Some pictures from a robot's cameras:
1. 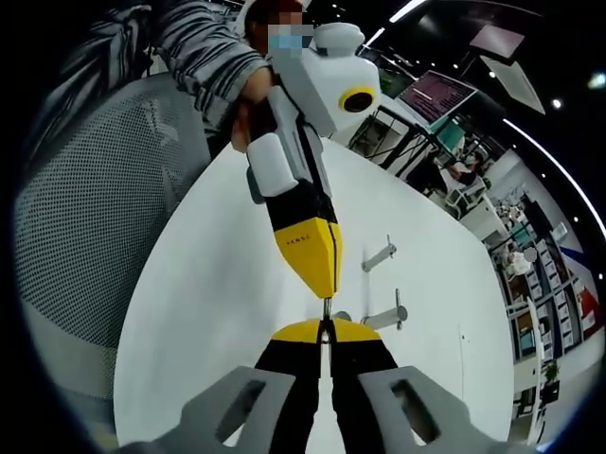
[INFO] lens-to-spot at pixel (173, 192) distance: 0.226 metres.
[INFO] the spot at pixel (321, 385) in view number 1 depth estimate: 0.172 metres.
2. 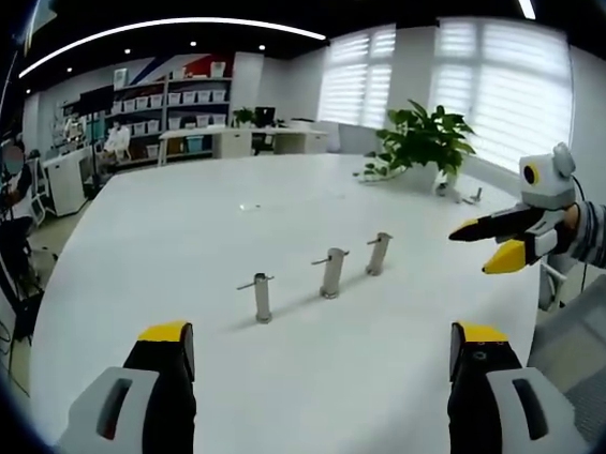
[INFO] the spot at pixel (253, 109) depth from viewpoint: 3.248 metres.
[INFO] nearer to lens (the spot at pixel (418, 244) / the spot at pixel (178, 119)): The spot at pixel (418, 244).
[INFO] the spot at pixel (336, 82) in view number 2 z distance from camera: 3.574 metres.
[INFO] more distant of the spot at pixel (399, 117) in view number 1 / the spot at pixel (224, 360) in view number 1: The spot at pixel (399, 117) in view number 1.
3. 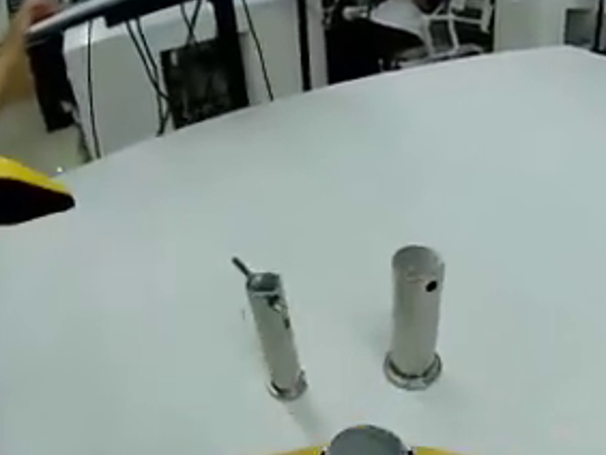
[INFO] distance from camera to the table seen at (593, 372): 0.177 metres.
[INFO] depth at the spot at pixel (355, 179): 0.356 metres.
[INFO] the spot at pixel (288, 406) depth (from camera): 0.189 metres.
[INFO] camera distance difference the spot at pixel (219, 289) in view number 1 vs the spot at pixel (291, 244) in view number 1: 0.088 metres.
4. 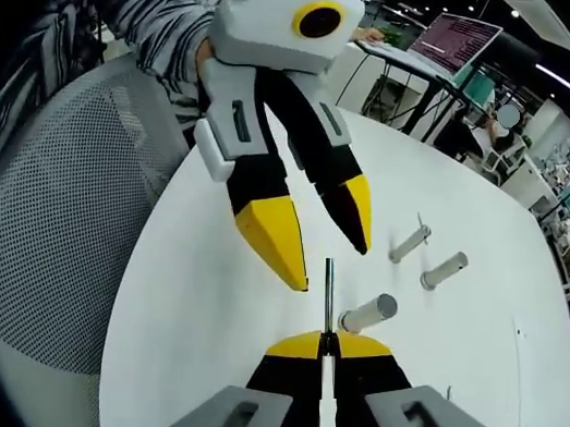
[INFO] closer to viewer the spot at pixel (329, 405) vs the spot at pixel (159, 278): The spot at pixel (329, 405).
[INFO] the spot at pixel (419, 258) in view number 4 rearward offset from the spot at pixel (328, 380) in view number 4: 0.104 metres.
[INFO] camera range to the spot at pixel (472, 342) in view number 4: 0.191 metres.
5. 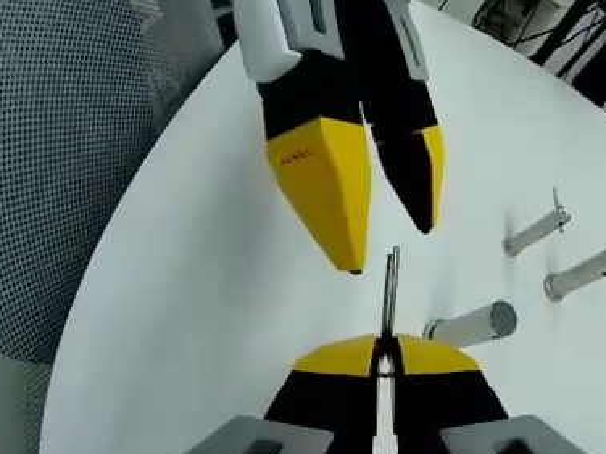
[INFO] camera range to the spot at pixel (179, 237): 0.202 metres.
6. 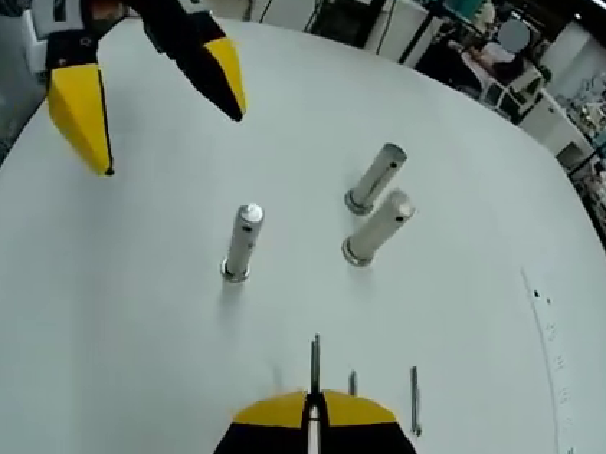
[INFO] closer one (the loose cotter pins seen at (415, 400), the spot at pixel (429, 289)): The loose cotter pins seen at (415, 400).
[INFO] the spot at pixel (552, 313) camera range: 0.287 metres.
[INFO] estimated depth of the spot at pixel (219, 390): 0.148 metres.
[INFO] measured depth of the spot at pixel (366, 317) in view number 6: 0.203 metres.
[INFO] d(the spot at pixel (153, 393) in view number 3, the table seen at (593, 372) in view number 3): 0.214 metres.
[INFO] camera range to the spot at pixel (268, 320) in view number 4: 0.184 metres.
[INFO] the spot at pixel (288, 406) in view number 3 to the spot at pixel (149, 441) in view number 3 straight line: 0.066 metres.
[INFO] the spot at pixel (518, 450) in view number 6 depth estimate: 0.171 metres.
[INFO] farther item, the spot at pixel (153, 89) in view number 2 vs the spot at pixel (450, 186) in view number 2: The spot at pixel (153, 89) in view number 2.
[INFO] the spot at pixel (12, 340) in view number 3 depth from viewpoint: 0.238 metres.
